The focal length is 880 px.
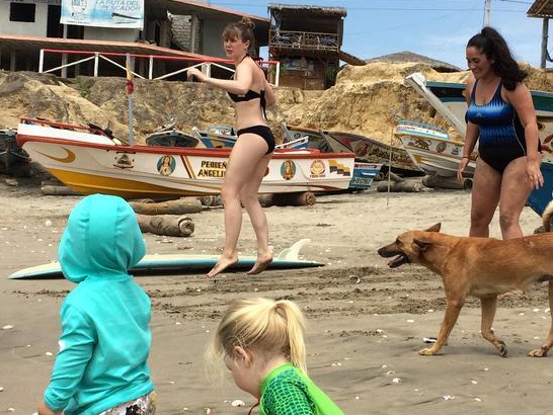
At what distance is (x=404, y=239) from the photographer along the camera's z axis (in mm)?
5410

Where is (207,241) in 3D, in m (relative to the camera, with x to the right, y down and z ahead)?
(-0.98, 0.48, 12.62)

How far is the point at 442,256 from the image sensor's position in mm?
5340

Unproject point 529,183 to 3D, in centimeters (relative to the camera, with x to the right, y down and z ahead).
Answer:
(186, -17, 641)

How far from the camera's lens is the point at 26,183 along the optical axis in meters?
24.5

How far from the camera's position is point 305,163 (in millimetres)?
22363

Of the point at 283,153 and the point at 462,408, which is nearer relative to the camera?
the point at 462,408

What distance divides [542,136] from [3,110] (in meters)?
26.6

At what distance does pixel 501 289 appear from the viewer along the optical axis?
206 inches

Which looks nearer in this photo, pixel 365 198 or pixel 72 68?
pixel 365 198

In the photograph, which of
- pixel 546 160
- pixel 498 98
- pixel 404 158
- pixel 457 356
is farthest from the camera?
pixel 404 158

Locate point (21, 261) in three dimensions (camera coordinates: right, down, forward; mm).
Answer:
(-2740, 587, 9655)

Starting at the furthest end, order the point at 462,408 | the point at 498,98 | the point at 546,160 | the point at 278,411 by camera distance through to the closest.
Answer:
the point at 546,160
the point at 498,98
the point at 462,408
the point at 278,411

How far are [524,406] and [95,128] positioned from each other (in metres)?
18.9

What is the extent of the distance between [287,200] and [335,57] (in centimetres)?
2682

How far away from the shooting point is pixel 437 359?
5001 mm

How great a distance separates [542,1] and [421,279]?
3414 cm

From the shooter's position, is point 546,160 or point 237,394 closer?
point 237,394

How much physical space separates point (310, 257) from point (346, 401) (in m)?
6.04

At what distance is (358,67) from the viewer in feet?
127

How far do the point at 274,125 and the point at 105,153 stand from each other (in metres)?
16.9

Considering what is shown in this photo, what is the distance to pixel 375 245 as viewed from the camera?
1206 centimetres

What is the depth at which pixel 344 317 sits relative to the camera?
6.40 metres
